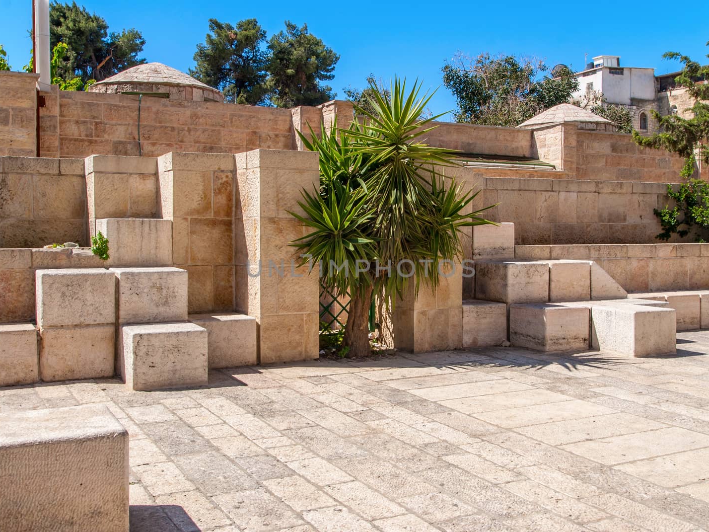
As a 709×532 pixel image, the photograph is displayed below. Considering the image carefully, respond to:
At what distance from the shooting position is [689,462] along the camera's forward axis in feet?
14.3

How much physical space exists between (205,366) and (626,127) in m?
23.5

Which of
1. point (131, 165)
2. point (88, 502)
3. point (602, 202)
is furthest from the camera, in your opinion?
point (602, 202)

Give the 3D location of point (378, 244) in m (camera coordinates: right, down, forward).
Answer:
(0.25, -0.23, 7.31)

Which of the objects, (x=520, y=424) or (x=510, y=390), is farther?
(x=510, y=390)

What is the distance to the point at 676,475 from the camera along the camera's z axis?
4.13 metres

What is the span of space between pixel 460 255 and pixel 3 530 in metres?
6.13

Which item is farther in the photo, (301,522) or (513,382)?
(513,382)

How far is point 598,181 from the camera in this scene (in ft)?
35.8

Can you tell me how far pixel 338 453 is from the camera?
4.47 m

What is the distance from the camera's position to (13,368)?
6.10 metres

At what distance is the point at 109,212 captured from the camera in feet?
24.8

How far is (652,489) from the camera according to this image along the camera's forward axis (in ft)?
12.9

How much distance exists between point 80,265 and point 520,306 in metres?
4.92

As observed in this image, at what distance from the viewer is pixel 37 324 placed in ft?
21.0

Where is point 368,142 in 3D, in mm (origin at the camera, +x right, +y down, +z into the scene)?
(148, -1329, 7573)

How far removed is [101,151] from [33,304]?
18.0 ft

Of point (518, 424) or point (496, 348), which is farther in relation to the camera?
point (496, 348)

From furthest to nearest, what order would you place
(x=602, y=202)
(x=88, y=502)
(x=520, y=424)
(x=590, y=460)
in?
(x=602, y=202) > (x=520, y=424) > (x=590, y=460) > (x=88, y=502)

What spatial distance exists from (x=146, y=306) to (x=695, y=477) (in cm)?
469

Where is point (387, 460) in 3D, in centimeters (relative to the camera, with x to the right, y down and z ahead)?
(20, 121, 435)

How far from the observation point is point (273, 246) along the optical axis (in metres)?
7.19

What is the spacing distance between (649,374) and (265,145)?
8.30 metres
